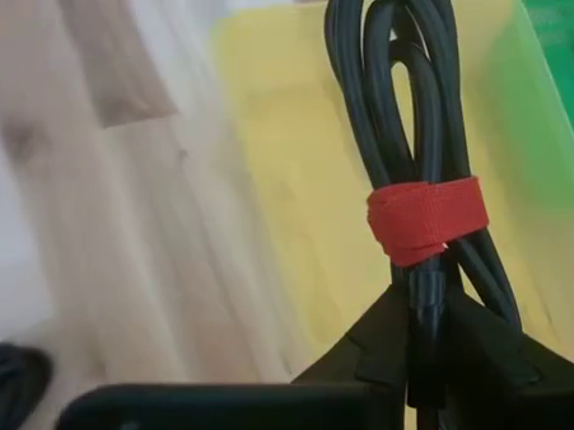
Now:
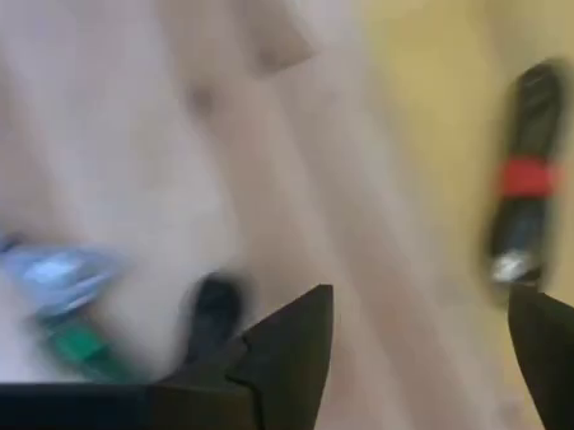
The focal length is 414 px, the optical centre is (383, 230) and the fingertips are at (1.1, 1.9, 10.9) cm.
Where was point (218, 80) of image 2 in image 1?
[49, 123]
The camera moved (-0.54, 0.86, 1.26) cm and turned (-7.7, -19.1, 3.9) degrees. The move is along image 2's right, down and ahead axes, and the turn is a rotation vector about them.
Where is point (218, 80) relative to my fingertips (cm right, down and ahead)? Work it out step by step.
Match in image 1: (49, 123)
Lens distortion: small
Without the rotation = (49, 123) rotated by (7.7, 19.1, -3.9) degrees = (220, 102)
Shift in y = 102 - 80 = 22 px
Pixels from centre = 102 - 230 = -128 px
Depth = (focal length * move down - pixels from centre * move ahead) / shift = (414 * 0.86 - (-128) * 1.26) / 22 = (356.04 - (-161.28)) / 22 = 517.32 / 22 = 23.5 cm
Right of the camera ~ -9.5 cm
Down from the camera ~ -8.6 cm
Offset = (right, down, depth) - fingertips = (-9.5, -8.6, 23.5) - (1.1, 1.9, 10.9) = (-10.6, -10.5, 12.6) cm
Would the fingertips close on that exact spot? no
